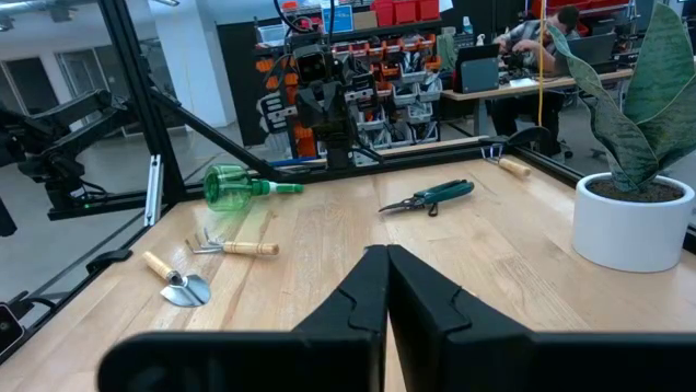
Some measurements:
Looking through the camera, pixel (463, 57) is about 213.1cm away.
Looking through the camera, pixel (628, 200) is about 34.7cm away.
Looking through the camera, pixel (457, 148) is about 78.8cm away.
